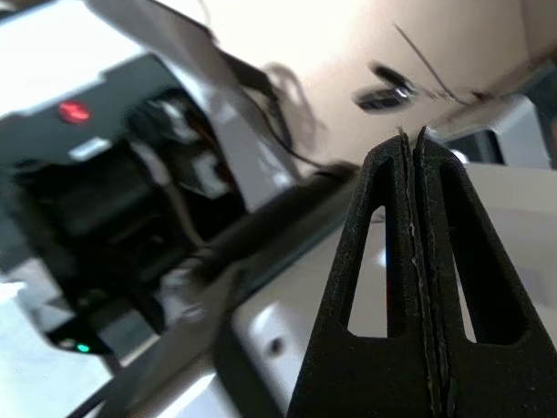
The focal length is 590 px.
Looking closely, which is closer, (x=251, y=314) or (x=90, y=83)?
(x=251, y=314)

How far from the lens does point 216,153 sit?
0.846 m

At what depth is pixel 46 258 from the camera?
73.9 cm

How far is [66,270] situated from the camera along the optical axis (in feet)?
2.479

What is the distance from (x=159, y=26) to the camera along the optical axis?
0.728 meters

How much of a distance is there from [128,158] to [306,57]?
45.7cm

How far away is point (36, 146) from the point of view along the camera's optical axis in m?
0.683

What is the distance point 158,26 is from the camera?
72.6cm

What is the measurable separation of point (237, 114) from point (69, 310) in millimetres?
322

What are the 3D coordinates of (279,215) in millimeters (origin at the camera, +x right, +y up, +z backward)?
(2, -5, -445)

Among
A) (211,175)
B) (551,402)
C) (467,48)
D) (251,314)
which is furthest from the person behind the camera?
(467,48)

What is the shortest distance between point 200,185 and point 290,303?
1.836 ft

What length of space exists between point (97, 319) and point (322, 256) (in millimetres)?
528

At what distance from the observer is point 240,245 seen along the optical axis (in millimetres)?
431

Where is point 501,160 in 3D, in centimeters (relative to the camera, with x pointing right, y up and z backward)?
(15.8, 3.4, -39.9)

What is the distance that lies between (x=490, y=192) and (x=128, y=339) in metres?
0.633

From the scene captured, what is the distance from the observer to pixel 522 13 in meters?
1.409

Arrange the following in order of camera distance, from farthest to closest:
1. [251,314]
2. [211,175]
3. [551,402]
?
[211,175] → [251,314] → [551,402]

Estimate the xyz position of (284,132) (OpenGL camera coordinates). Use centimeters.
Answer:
(1.2, 11.4, -88.7)

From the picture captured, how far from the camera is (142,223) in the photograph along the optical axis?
0.795m

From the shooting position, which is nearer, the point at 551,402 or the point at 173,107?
the point at 551,402

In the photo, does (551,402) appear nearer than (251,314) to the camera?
Yes

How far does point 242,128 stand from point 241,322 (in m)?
0.527
